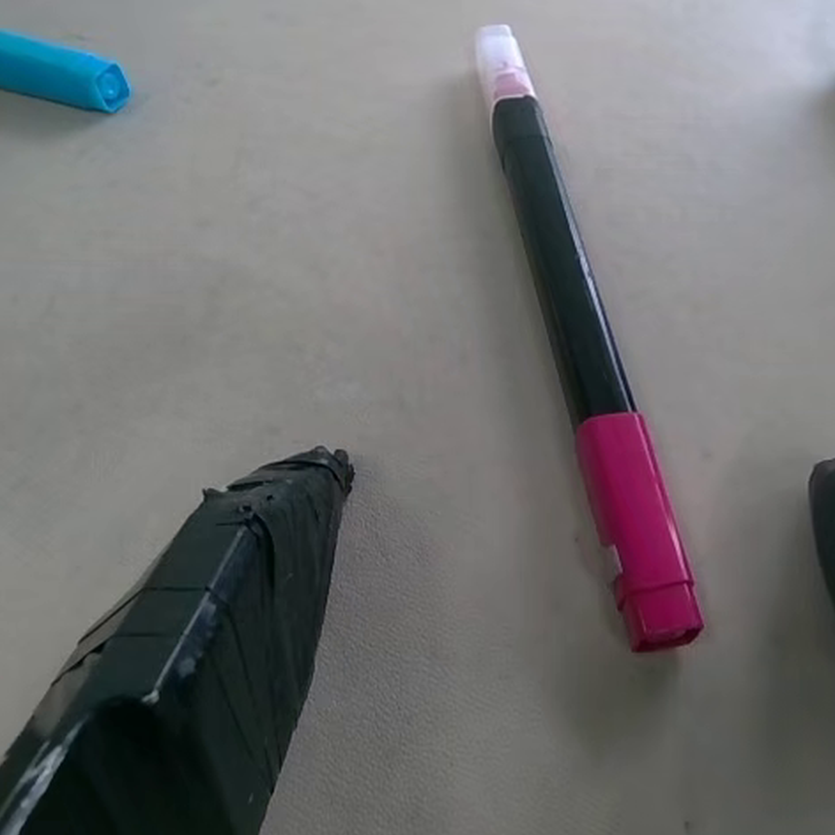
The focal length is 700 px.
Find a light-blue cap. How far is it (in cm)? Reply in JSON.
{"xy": [15, 62], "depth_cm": 14.8}
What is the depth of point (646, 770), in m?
0.084
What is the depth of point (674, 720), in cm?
8.7
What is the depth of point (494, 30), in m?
0.165
